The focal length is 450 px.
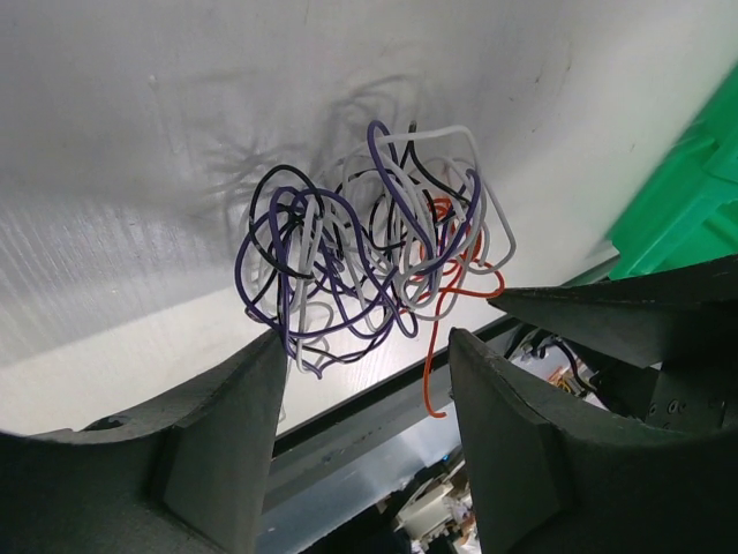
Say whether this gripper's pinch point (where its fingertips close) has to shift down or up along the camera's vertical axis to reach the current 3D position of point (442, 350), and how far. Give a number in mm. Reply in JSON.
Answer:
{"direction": "down", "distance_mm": 37}

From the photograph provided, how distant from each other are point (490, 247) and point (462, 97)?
125mm

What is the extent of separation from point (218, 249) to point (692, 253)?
44.1 centimetres

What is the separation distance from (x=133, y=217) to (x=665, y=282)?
172 millimetres

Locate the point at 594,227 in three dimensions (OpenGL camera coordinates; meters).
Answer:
(0.174, 0.044, -0.353)

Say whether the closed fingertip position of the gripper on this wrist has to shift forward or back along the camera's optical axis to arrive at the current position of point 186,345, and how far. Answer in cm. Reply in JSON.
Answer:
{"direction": "forward", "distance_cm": 2.4}

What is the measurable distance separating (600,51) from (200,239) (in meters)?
0.17

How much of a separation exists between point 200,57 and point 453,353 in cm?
10.3

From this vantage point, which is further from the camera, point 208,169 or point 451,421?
point 451,421

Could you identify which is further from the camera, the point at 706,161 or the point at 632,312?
the point at 706,161

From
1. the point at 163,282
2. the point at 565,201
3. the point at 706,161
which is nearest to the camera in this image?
the point at 163,282

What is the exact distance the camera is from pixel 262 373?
4.46 inches

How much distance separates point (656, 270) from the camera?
1.296 ft

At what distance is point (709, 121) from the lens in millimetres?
303

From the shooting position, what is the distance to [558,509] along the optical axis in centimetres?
6.1

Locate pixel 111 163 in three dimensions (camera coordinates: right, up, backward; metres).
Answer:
(-0.061, 0.028, -0.105)

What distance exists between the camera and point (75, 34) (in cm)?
8.3

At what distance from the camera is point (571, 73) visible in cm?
18.1

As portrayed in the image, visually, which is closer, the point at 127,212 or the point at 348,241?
the point at 127,212

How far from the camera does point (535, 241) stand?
0.995ft

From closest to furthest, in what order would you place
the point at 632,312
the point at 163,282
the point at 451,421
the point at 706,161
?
the point at 163,282 < the point at 632,312 < the point at 706,161 < the point at 451,421

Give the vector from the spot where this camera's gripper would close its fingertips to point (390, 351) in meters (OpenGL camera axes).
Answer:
(0.014, -0.028, -0.153)

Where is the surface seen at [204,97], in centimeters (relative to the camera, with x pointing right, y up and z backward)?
(-3.9, 4.4, -10.6)

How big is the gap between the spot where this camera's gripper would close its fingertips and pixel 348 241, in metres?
0.04

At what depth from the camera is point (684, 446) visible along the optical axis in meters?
0.04

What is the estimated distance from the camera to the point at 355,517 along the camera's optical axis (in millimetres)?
909

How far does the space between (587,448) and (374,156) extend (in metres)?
0.09
